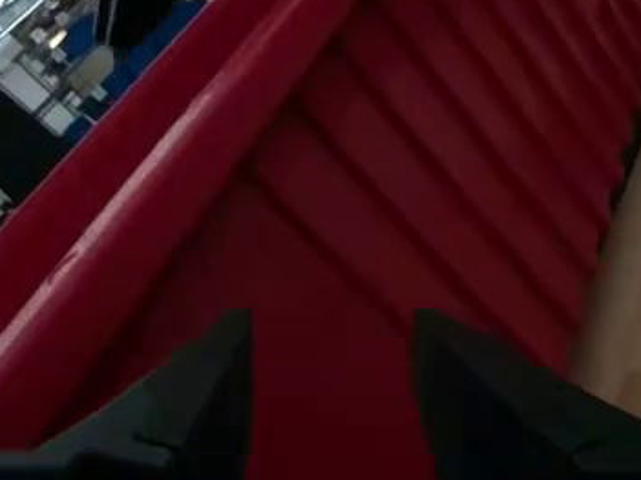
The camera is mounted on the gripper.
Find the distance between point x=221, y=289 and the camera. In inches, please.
6.1

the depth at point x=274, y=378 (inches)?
6.5

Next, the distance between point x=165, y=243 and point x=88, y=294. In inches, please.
0.9

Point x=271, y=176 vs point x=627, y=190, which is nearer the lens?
point x=271, y=176

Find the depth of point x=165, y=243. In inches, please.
5.4

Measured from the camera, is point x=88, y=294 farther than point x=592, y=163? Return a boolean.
false

